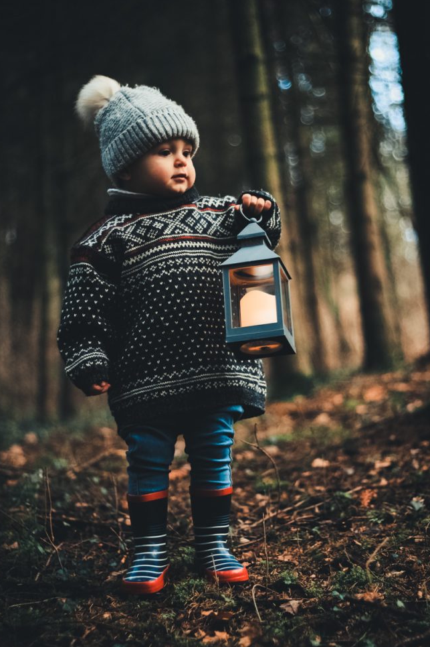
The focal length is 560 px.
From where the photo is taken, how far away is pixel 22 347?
11.7m

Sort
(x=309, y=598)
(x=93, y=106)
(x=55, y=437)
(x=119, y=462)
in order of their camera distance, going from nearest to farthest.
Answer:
(x=309, y=598) → (x=93, y=106) → (x=119, y=462) → (x=55, y=437)

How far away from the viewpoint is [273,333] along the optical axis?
7.39 ft

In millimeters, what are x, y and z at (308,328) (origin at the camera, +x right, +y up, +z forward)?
(1971, -106, 11718)

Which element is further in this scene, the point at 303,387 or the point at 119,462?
the point at 303,387

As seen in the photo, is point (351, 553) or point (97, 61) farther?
point (97, 61)

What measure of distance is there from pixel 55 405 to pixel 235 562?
7936 millimetres

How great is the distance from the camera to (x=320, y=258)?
13560 millimetres

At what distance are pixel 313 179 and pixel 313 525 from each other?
11585 millimetres

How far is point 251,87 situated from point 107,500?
16.9 ft

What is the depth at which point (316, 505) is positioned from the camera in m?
3.04

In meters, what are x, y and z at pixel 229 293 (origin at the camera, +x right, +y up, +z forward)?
(0.06, 0.13, 2.37)

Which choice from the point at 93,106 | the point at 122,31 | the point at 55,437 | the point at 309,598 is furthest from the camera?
the point at 122,31

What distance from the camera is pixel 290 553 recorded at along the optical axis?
2657mm

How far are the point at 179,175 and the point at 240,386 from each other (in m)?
1.04

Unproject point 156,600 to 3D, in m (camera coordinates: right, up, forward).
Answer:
(-0.24, -1.14, 2.31)

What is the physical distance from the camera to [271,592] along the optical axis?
231 cm

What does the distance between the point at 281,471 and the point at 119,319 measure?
183 cm

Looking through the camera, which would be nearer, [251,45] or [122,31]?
[251,45]

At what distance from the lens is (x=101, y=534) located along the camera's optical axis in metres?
3.07

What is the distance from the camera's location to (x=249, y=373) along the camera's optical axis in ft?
8.60

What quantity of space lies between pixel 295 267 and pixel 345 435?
421 centimetres

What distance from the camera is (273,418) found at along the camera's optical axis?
18.4 ft
